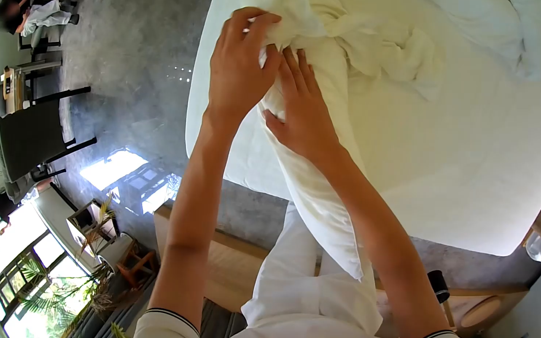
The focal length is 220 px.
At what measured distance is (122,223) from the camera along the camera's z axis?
2.178 m

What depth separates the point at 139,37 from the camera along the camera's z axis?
124.8 centimetres

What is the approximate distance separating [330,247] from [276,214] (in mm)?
1101

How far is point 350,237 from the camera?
1.309 ft

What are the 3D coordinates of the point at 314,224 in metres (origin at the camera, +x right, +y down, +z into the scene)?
(0.094, 0.121, 0.466)

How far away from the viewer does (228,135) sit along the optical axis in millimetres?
320

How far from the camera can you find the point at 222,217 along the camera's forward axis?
1756 mm

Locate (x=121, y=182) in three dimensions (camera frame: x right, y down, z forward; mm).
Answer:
(-1701, 175, 2120)

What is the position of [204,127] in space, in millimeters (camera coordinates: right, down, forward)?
(-96, -59, 311)

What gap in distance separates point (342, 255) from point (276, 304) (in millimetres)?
252

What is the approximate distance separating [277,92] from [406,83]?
1.301 ft

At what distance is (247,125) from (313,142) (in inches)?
15.80

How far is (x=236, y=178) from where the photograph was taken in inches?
31.70

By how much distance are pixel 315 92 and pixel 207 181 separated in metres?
0.228

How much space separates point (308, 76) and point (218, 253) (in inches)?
70.03

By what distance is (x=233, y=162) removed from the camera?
775mm

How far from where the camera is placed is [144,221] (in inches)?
96.57

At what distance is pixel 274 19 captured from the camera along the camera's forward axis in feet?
0.860
